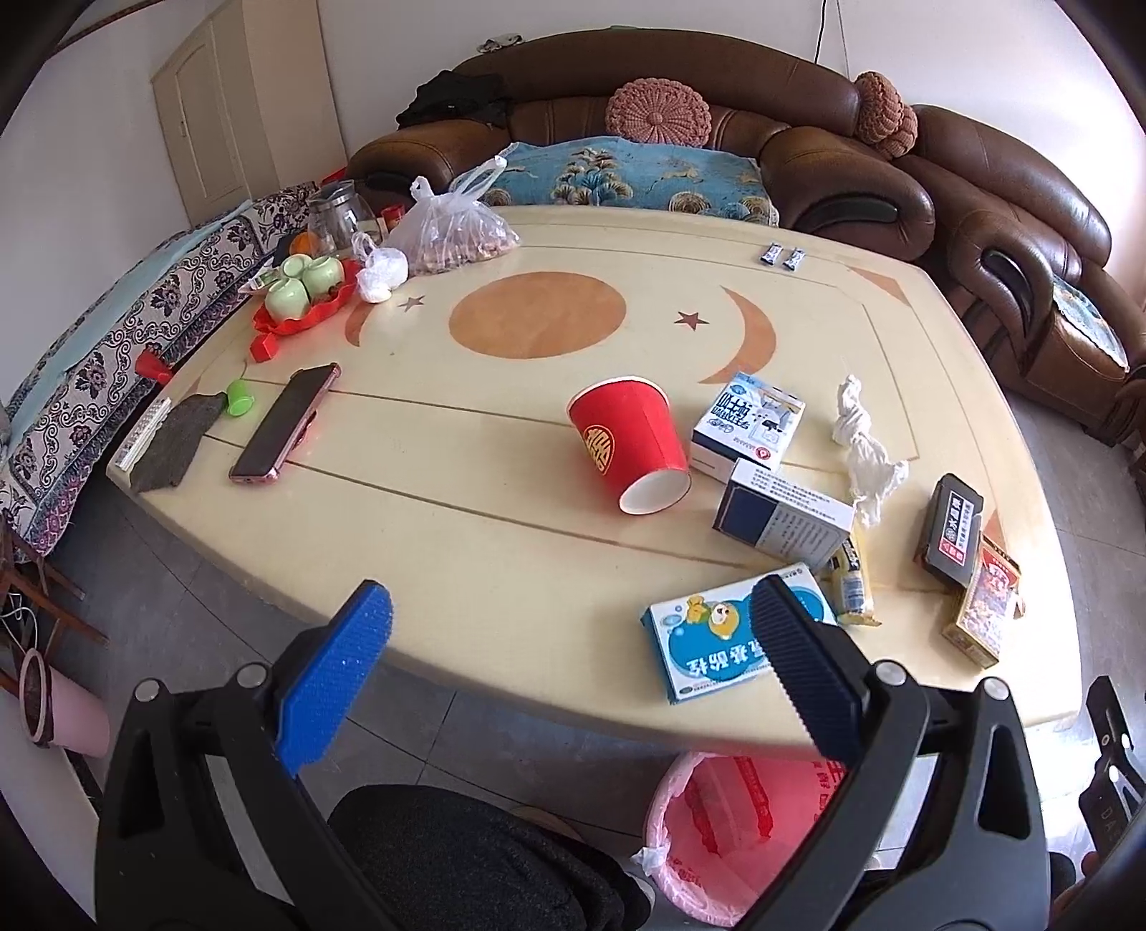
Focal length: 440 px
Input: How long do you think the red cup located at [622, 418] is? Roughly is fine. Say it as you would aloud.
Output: four inches
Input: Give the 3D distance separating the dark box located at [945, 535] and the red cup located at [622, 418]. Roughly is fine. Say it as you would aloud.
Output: eleven inches
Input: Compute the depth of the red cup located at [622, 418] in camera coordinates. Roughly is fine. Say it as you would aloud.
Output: twelve inches
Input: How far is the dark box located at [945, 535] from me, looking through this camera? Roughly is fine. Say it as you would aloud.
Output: ten inches
